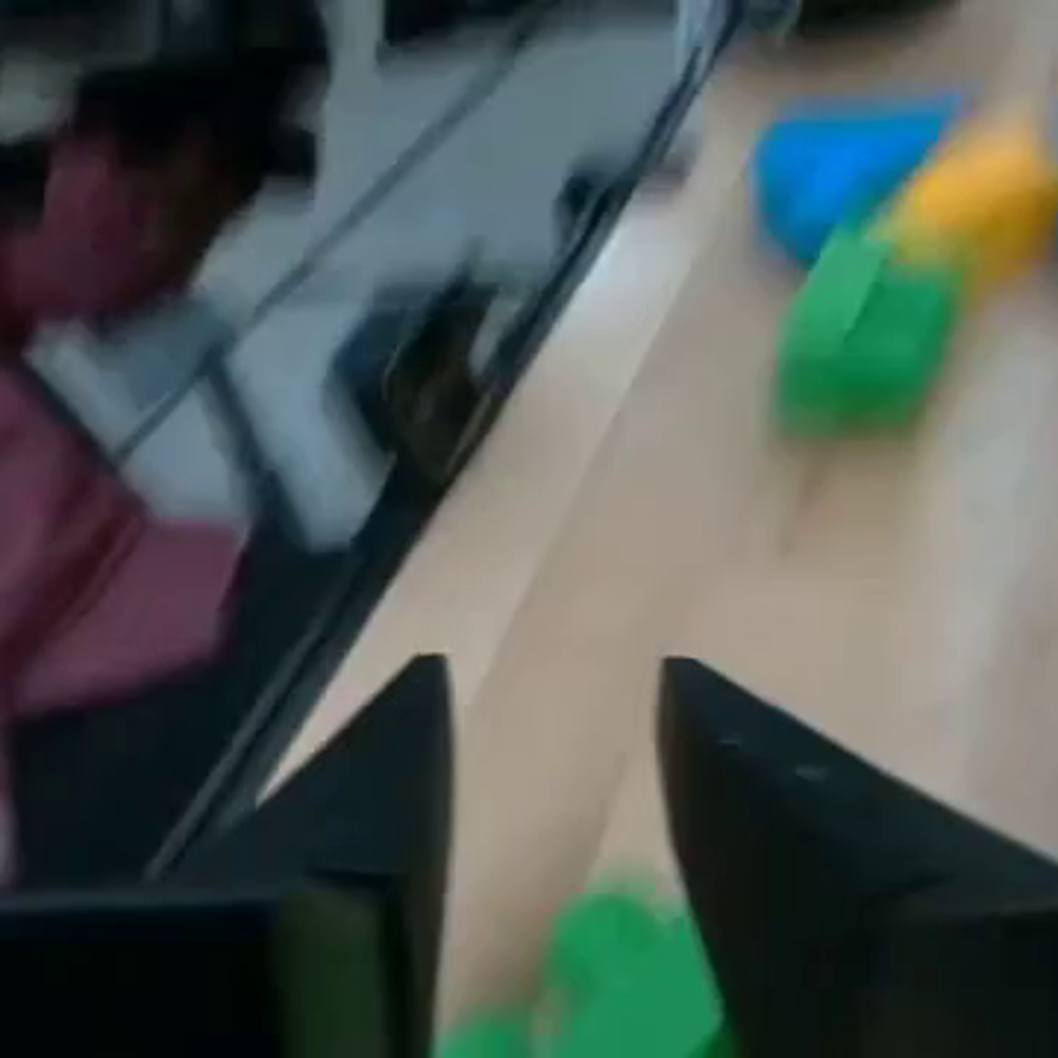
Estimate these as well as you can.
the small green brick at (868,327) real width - 4 centimetres
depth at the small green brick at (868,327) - 26 centimetres
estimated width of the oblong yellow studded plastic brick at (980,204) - 5 centimetres
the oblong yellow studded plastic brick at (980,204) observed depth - 28 centimetres
